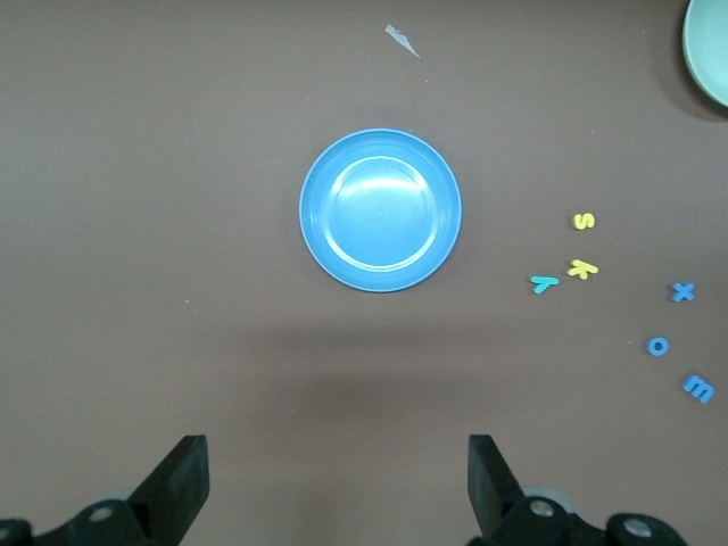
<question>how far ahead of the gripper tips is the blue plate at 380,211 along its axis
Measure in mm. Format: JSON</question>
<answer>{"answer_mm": 401}</answer>
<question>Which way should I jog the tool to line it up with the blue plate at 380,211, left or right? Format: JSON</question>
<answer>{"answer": "right"}</answer>
